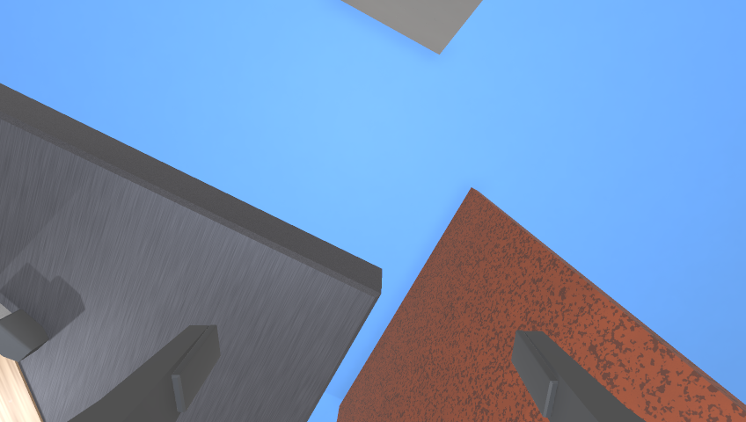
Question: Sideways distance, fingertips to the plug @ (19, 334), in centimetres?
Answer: Should be 15.1 centimetres left.

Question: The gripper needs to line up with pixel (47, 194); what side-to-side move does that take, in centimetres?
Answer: My estimate is 13.2 centimetres left.

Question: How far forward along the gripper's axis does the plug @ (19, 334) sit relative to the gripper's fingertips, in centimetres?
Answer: 3.4 centimetres more.

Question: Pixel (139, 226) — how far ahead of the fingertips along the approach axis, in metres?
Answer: About 0.042 metres along the axis.

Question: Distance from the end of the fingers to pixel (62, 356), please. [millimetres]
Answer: 158 millimetres.

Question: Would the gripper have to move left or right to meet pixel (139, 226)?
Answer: Easy: left.

